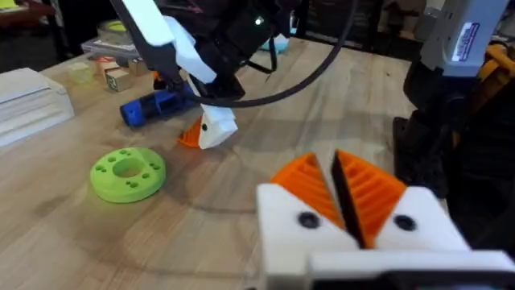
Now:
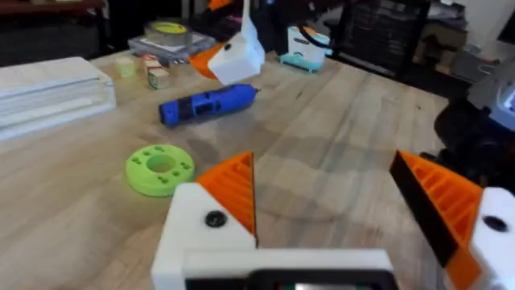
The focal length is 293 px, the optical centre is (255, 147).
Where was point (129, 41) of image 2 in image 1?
[83, 45]
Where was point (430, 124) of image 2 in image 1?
[399, 89]
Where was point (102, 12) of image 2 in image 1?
[56, 20]
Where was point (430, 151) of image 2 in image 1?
[402, 114]
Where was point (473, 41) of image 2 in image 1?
[432, 4]
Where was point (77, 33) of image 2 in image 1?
[32, 46]
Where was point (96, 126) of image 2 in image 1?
[53, 138]
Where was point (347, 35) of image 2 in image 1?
[310, 12]
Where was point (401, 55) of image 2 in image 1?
[366, 26]
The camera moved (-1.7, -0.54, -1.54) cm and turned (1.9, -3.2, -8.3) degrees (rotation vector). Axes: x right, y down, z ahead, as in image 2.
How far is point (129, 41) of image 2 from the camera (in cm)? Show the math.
Same point in image 1: (83, 45)
Lens distortion: small
Without the rotation = (83, 45) rotated by (-1.9, 3.2, 8.3) degrees = (121, 37)
Parallax in x = 121 − 129 = -8 px, too small to triangulate
Estimated depth ≈ 68.0 cm
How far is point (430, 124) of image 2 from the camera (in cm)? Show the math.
Same point in image 1: (399, 89)
Lens distortion: small
Without the rotation = (399, 89) rotated by (-1.9, 3.2, 8.3) degrees = (426, 120)
Parallax in x = 426 − 430 = -4 px, too small to triangulate
Estimated depth ≈ 69.2 cm
